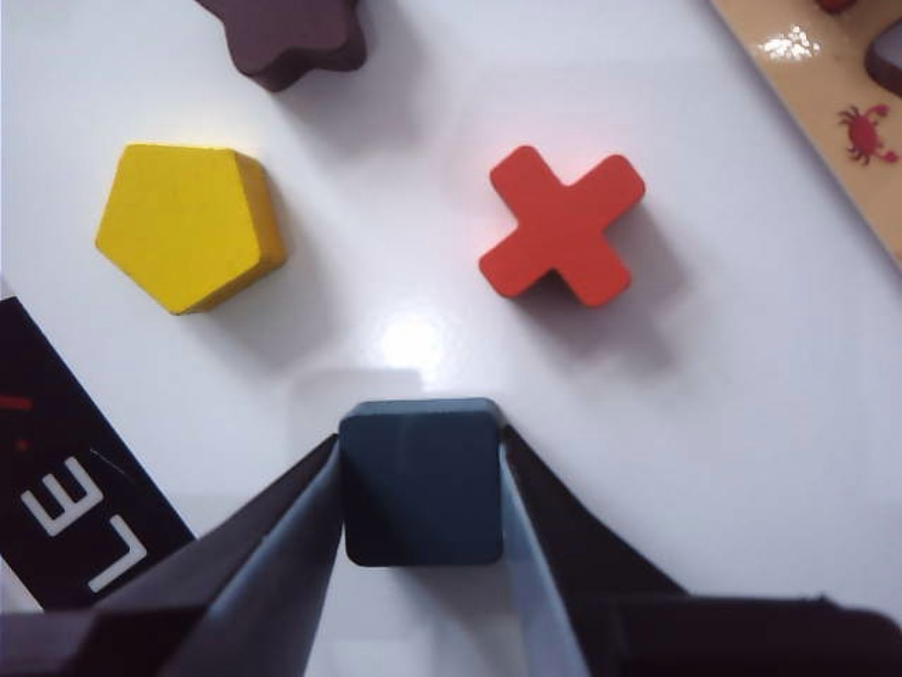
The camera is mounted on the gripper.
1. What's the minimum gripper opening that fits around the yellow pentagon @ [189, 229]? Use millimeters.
About 36 mm
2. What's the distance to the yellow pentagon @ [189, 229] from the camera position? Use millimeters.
About 130 mm
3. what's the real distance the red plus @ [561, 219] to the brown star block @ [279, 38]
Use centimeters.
About 6.4 cm
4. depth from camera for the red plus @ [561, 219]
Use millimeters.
About 120 mm
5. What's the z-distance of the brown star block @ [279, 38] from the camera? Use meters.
About 0.123 m
